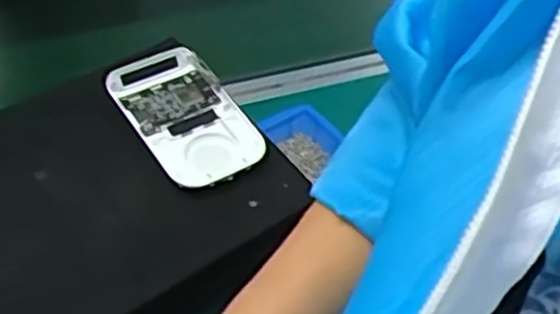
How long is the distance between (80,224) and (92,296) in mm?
88

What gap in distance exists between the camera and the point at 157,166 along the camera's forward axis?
2.454 feet

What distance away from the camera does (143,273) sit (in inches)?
26.51

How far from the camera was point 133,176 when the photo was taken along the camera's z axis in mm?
746

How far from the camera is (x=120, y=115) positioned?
2.643 feet

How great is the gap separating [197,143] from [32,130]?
18.4 cm

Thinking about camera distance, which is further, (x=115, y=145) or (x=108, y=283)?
(x=115, y=145)

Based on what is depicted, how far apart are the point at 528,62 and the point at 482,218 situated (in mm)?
105

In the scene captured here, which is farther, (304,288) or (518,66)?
(304,288)

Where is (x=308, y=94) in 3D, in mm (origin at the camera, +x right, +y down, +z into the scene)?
(38, -85, 1024)

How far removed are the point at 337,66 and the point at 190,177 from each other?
1.249ft

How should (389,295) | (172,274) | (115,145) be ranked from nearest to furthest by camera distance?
(389,295), (172,274), (115,145)

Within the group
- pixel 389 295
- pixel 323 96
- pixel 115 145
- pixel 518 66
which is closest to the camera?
pixel 518 66

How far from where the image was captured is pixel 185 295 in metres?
0.677

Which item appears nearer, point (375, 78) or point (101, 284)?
point (101, 284)

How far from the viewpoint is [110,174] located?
755mm

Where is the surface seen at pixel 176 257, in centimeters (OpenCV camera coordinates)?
(-9.3, 9.0, 67.8)

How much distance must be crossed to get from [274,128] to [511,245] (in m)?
0.714

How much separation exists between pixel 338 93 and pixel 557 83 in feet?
2.870

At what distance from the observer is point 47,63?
3.954 ft

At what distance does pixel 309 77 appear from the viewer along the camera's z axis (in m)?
1.031

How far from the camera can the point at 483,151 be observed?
0.841 ft

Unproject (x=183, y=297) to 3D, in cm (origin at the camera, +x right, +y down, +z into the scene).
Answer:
(-8.6, 12.6, 67.8)
